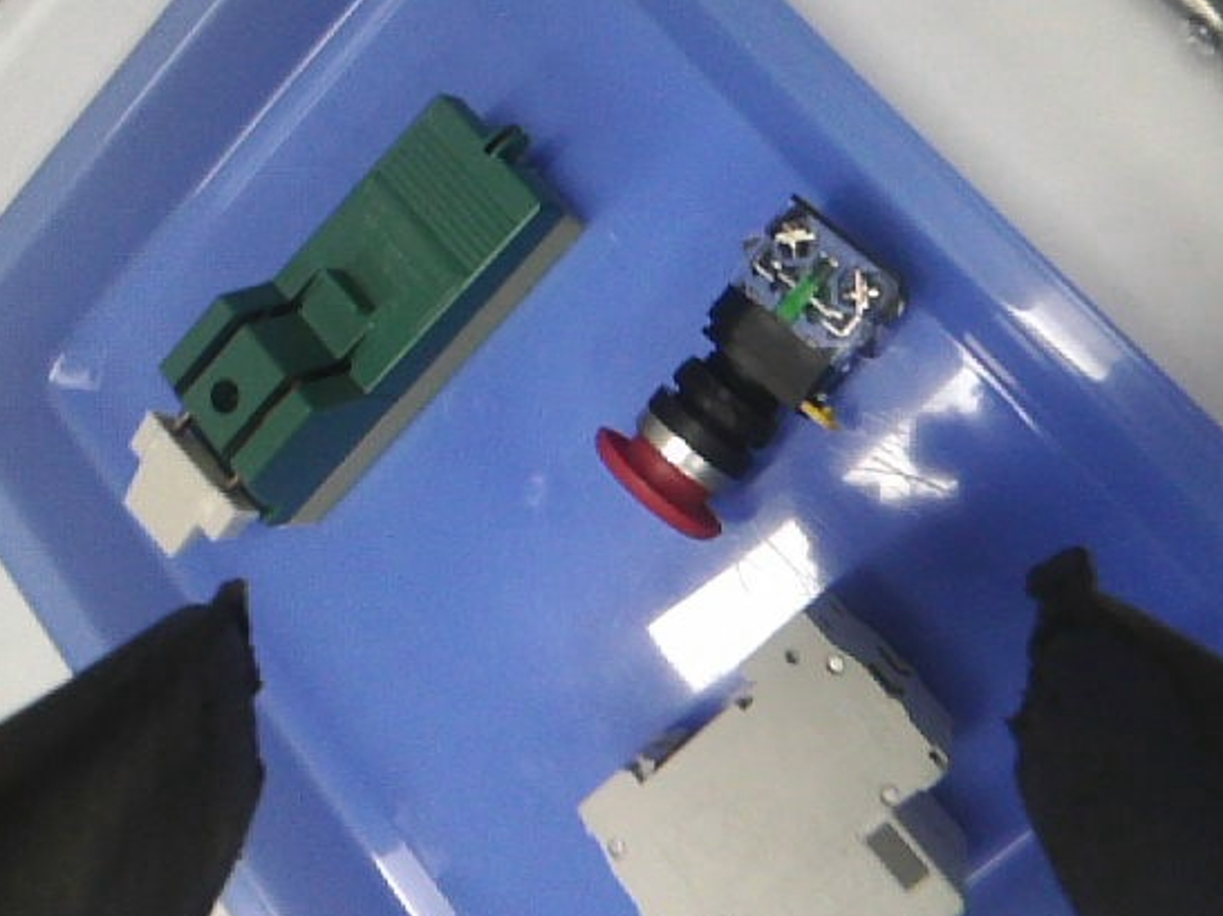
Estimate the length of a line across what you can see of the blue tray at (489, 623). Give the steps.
Real span ≈ 25.9 cm
Edge pixels: (233, 906), (951, 171)
Span in pixels = √((951 − 233)² + (906 − 171)²) = 1027 px
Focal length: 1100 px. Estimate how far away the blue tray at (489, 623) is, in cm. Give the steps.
Depth = focal length × real span / span in pixels = 1100 × 25.9 / 1027 = 27.7 cm
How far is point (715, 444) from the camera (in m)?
0.248
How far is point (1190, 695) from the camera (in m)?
0.082
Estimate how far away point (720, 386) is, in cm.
25.0
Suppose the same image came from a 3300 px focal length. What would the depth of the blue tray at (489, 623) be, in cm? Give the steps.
Depth = focal length × real span / span in pixels = 3300 × 25.9 / 1027 = 83.2 cm
